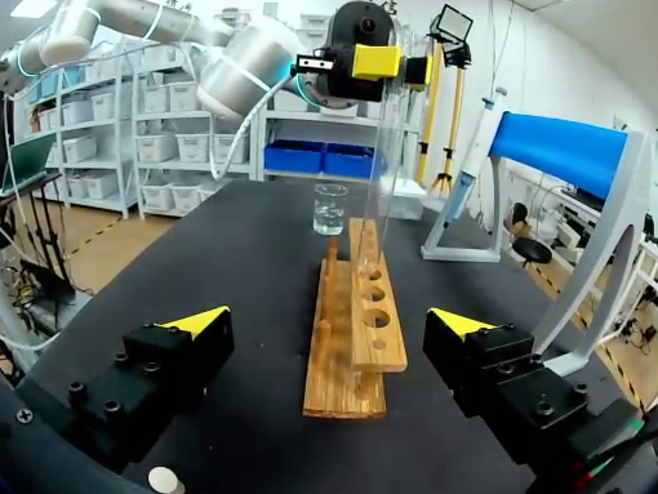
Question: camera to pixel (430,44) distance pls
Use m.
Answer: 1.398 meters

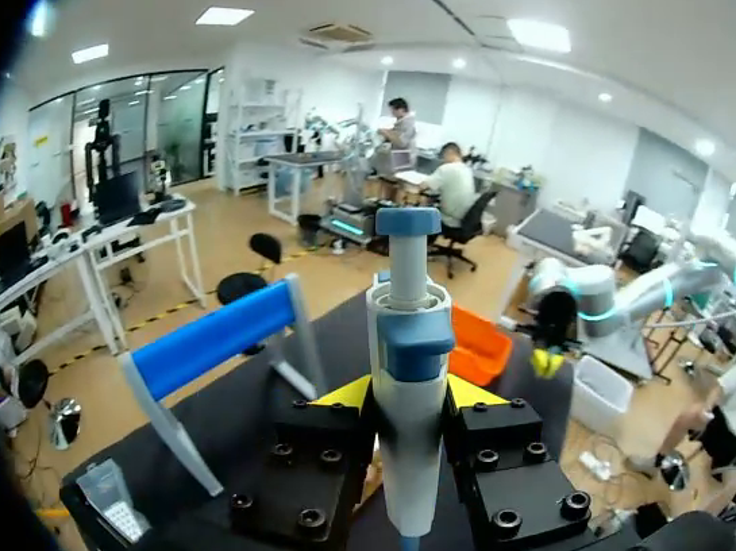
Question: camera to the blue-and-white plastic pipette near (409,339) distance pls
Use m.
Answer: 0.077 meters

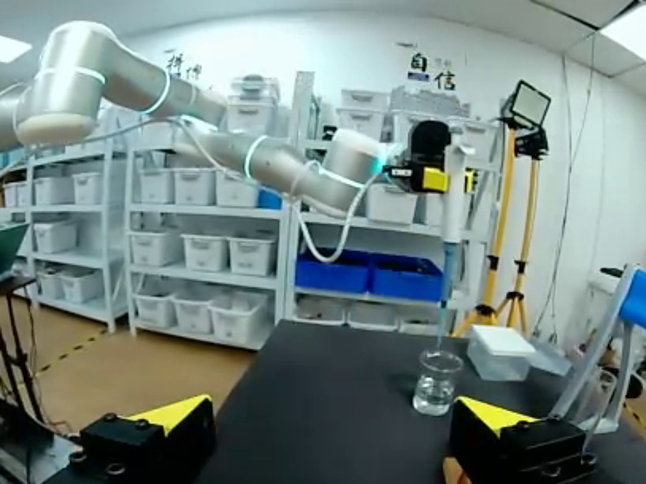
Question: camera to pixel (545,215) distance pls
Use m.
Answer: 2.171 meters

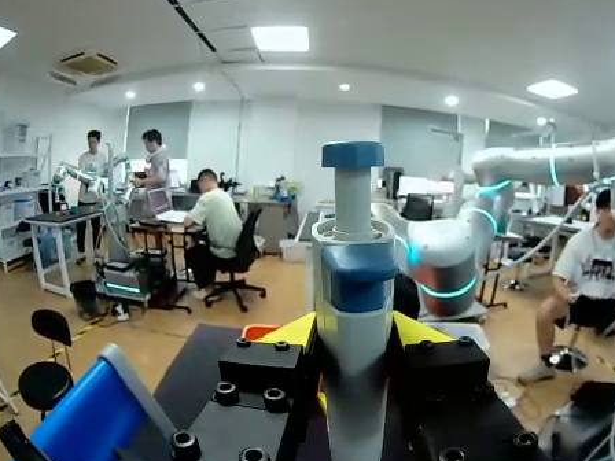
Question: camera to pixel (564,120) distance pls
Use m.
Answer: 3.583 meters

